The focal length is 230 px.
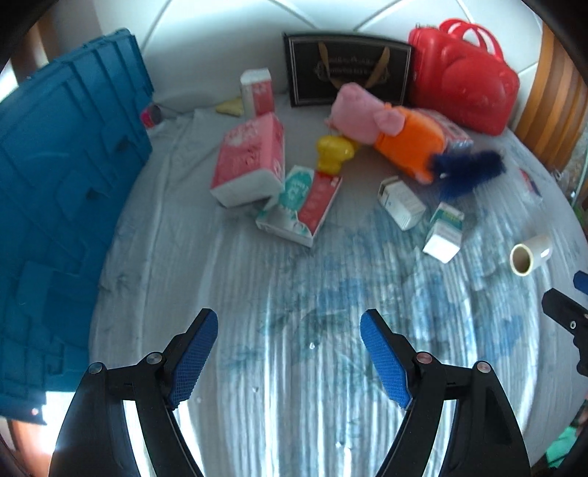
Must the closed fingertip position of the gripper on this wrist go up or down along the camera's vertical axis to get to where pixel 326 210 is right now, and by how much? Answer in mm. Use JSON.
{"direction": "up", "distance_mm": 80}

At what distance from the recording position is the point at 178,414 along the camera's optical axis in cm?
17.0

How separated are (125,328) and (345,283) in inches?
10.75

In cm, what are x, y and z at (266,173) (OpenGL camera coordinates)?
(-2.5, 8.4, -24.0)

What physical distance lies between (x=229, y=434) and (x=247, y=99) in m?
0.451

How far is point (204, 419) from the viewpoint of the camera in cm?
16.8

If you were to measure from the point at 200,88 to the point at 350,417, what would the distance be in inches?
28.43

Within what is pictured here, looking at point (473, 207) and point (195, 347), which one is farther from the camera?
point (473, 207)

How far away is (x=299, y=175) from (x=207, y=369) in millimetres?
256

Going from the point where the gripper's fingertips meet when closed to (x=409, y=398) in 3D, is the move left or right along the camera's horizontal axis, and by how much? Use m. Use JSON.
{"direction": "right", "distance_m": 0.040}

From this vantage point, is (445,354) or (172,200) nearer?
(445,354)

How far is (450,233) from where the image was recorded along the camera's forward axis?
0.677ft

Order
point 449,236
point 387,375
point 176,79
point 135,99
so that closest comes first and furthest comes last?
point 387,375 < point 449,236 < point 135,99 < point 176,79

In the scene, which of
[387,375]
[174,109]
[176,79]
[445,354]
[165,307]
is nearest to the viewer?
[387,375]

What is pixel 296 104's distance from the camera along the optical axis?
42.7 cm

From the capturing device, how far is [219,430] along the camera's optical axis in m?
0.162

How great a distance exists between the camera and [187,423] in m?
0.166

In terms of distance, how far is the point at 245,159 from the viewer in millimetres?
250

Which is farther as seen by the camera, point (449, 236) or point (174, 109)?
point (174, 109)

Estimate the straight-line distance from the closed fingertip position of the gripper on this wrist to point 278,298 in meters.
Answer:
0.100

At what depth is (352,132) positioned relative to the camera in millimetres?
269

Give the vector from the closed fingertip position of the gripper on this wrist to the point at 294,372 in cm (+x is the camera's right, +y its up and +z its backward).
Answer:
(0.5, -8.0, -6.0)

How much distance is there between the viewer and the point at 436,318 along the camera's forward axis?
0.199 metres

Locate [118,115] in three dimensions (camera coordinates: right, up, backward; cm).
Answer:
(-26.2, 20.8, -22.6)

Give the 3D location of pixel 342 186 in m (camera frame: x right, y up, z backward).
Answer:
(0.073, 0.088, -0.297)

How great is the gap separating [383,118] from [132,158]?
1.388 ft

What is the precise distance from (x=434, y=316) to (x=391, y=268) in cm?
7.4
